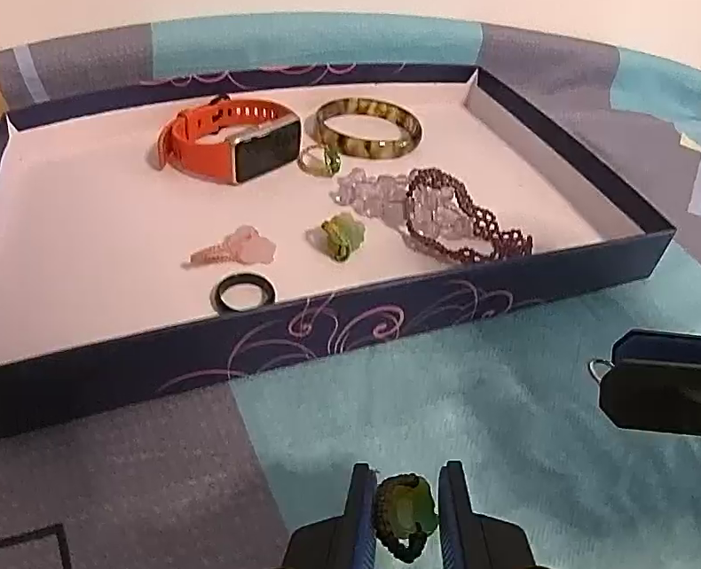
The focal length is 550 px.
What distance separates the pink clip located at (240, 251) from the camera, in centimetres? Roughly 20.9 cm from the viewpoint.
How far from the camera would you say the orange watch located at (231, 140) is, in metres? Around 0.237 m.
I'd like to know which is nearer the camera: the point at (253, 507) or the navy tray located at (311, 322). The point at (253, 507).
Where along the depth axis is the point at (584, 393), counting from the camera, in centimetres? I'd say 18.5 cm.
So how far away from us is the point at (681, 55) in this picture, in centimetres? That's 51.2 cm.
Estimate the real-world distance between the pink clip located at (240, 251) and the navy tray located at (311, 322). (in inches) About 2.2 in apart.
